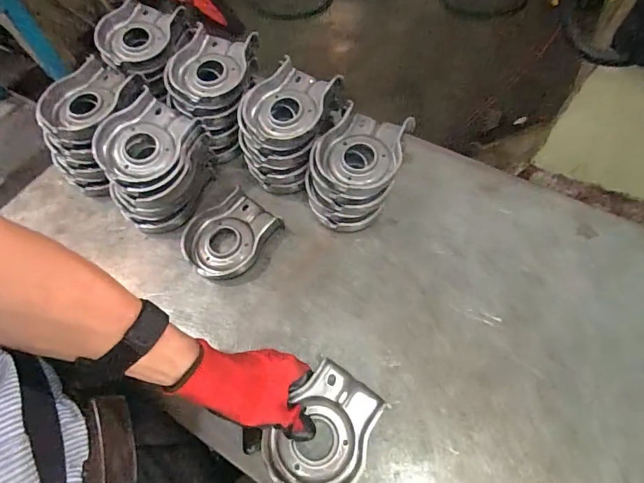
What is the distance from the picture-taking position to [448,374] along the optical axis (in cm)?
43.0

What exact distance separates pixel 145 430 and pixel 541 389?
0.399 meters

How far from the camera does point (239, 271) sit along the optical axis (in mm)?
509

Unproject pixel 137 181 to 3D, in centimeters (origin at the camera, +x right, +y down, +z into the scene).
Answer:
(-22.6, -7.3, 48.0)

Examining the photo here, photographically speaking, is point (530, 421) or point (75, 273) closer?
point (75, 273)

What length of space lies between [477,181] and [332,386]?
1.149 feet

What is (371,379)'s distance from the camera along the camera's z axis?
0.434 meters

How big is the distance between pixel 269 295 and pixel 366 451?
0.205m

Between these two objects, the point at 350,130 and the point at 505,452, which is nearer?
the point at 505,452

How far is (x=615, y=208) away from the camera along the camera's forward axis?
0.573 metres

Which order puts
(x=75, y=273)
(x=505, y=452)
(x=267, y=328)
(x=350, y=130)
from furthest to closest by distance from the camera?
(x=350, y=130), (x=267, y=328), (x=505, y=452), (x=75, y=273)

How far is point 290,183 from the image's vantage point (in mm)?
553

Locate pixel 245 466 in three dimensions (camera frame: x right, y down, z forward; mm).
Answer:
(-79, 232, 405)

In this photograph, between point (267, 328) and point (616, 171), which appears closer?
point (267, 328)

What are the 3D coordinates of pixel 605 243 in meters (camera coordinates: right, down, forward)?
(0.359, 0.002, 0.496)

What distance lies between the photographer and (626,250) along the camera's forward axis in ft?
1.616

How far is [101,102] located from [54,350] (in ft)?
1.261

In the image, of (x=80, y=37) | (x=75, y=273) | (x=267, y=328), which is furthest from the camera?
(x=80, y=37)

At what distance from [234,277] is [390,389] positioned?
0.235 meters

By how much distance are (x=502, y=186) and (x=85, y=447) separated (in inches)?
21.89

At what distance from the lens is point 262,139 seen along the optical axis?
50.0 centimetres

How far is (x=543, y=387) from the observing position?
0.418 m

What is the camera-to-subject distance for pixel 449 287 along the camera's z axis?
0.479 metres
